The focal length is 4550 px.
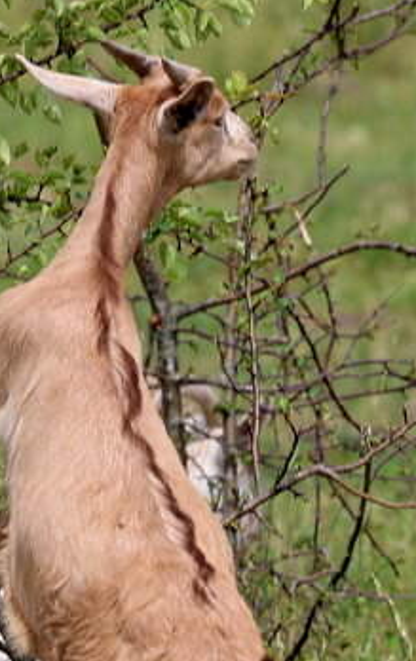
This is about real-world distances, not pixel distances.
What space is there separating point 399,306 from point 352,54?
8202 mm

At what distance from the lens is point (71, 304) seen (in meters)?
7.37

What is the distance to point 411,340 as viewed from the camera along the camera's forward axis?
59.4ft

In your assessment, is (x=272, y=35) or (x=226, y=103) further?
(x=272, y=35)

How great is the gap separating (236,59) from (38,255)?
16.9 meters

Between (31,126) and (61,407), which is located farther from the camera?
(31,126)

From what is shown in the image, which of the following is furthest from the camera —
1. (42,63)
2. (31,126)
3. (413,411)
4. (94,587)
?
(31,126)

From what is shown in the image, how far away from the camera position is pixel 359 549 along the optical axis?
1249cm

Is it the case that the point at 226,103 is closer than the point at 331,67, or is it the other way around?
the point at 226,103

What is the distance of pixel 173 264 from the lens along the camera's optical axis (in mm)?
9132

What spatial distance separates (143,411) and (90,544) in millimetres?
308

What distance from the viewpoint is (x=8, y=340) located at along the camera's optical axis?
739cm

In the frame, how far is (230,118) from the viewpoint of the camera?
25.7ft

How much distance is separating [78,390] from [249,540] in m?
4.50

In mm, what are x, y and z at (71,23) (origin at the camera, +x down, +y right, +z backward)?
(-578, -258, -8548)

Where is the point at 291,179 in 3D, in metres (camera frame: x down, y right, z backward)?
(-0.75, 0.42, -22.64)

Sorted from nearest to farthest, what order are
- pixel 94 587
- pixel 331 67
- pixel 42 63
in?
1. pixel 94 587
2. pixel 42 63
3. pixel 331 67

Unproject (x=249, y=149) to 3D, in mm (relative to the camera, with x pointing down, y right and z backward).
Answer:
(-313, 72, -7848)

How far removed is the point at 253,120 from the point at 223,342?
1.31m

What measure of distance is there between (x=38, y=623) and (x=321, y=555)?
11.9ft

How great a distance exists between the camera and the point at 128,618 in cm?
697

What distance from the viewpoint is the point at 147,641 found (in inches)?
272

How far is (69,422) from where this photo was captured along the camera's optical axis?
23.5 feet
